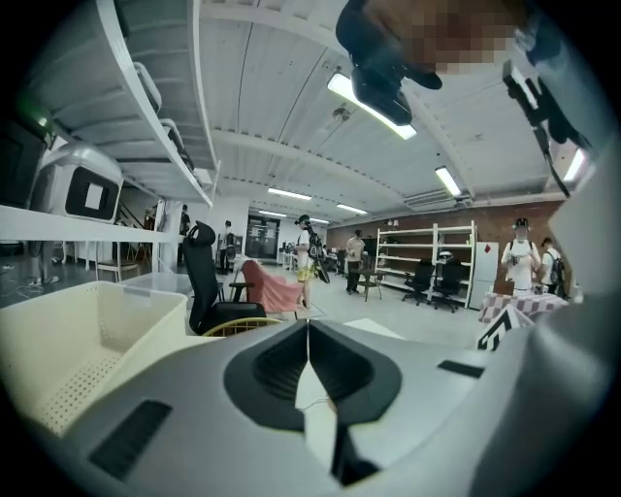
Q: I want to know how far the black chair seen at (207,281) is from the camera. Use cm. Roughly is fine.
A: around 95cm
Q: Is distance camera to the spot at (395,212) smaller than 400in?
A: yes
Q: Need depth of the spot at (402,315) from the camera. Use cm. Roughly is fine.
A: around 224cm
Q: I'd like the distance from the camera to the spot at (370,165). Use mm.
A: around 2673mm
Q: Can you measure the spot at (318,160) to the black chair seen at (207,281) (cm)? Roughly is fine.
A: around 275cm
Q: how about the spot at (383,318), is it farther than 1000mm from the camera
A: yes
